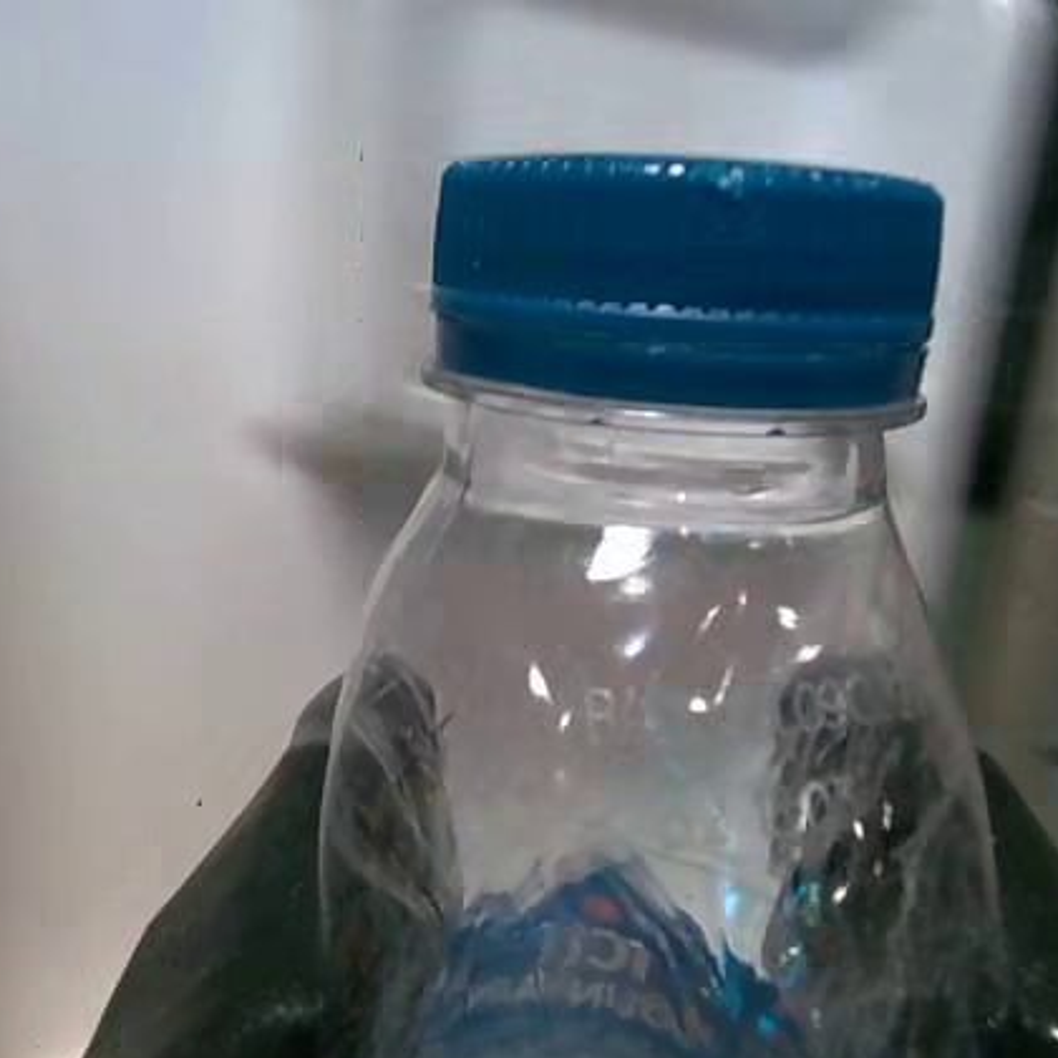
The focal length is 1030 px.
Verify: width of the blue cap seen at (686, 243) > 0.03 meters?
No
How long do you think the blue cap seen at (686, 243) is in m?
0.031 meters
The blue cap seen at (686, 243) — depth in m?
0.057 meters
